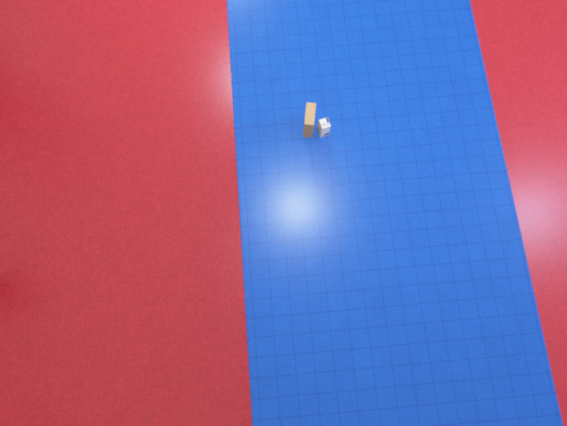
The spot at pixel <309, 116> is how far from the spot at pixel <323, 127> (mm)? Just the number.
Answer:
47
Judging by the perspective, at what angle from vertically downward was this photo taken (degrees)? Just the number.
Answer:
13
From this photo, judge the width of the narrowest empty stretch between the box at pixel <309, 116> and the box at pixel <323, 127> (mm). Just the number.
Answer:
11
